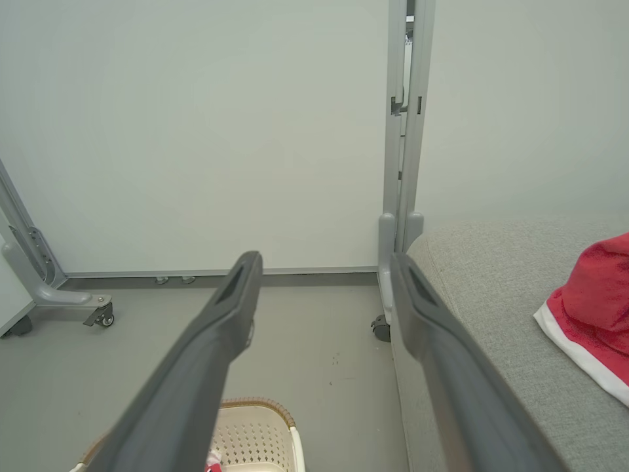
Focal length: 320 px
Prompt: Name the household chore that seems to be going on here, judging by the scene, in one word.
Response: Tidying

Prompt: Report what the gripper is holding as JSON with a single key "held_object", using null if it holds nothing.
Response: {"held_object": null}

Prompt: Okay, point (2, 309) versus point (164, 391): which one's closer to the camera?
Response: Point (164, 391).

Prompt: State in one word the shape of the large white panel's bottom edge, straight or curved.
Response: Straight

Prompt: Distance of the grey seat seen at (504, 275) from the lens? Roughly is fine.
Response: 377 millimetres.

